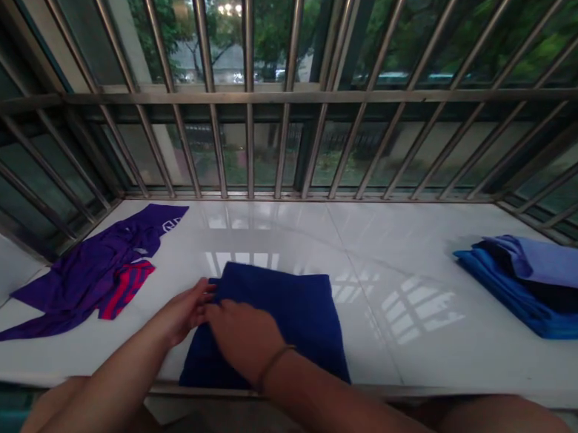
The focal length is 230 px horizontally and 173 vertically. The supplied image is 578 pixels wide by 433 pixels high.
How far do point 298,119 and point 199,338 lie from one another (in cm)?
79.1

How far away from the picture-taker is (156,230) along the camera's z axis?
2.160 ft

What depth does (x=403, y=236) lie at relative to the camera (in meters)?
1.101

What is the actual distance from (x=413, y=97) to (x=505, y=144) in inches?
16.11

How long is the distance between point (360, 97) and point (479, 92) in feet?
0.928

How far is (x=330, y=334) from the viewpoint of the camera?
43.5 centimetres

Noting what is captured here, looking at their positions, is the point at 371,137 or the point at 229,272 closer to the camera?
the point at 229,272

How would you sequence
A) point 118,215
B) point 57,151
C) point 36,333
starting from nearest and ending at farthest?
point 36,333 → point 57,151 → point 118,215

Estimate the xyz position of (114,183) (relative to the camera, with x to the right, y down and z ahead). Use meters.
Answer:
(-0.650, -0.162, 0.768)

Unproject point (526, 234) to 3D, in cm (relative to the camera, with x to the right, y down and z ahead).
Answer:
(74.0, 8.2, 86.7)

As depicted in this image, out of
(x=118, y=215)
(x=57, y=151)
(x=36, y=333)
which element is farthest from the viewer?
(x=118, y=215)

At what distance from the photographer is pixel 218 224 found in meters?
0.978

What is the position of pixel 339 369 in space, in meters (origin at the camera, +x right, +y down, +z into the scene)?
(0.082, 0.345, 0.394)

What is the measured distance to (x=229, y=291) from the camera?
17.80 inches

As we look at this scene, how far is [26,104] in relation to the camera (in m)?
0.441

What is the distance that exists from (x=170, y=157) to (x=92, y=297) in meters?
2.149

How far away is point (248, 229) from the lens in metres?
1.035

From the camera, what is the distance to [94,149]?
0.665 meters

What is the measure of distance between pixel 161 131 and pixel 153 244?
6.014 feet

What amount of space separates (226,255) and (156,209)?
56.1 cm

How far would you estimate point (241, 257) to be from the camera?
121.9cm

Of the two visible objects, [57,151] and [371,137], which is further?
[371,137]

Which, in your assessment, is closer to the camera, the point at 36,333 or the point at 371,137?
the point at 36,333
